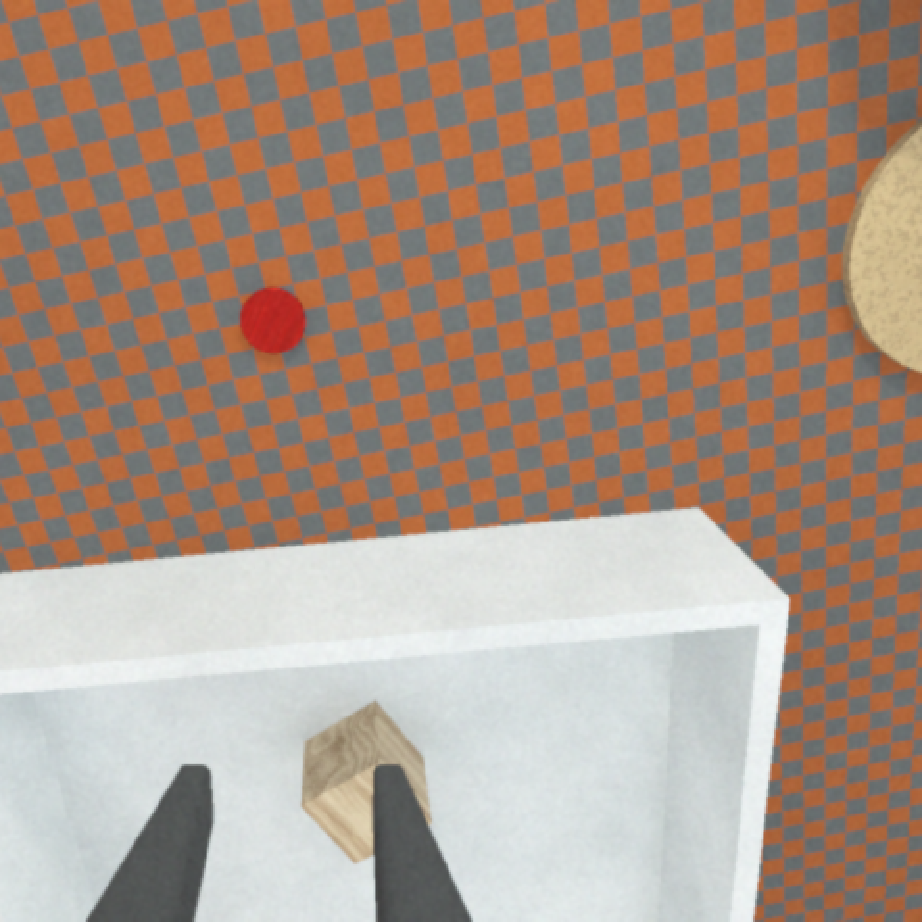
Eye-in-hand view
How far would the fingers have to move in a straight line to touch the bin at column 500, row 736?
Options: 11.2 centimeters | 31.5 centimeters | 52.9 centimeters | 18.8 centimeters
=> 18.8 centimeters
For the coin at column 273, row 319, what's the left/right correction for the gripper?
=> Left 1.3 centimeters
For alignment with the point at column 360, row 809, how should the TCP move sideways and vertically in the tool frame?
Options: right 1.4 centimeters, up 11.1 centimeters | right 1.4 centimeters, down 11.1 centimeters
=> right 1.4 centimeters, down 11.1 centimeters
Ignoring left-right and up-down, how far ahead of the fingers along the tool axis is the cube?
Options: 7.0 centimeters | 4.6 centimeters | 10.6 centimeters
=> 10.6 centimeters
